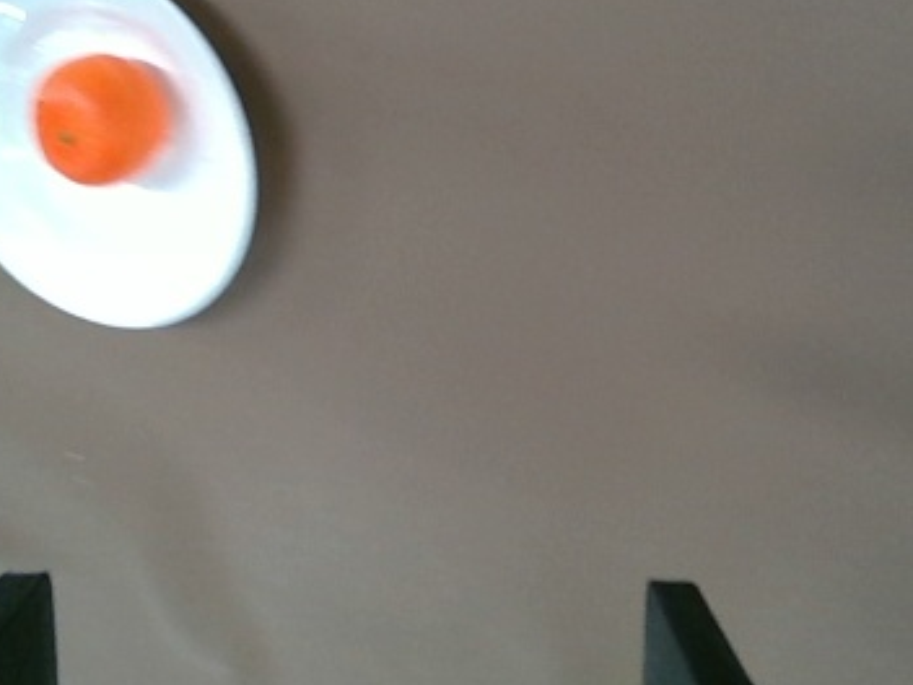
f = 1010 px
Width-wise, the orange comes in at 8.0 cm.
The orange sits 53.3 cm from the camera.
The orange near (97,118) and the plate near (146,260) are 11.1 cm apart.
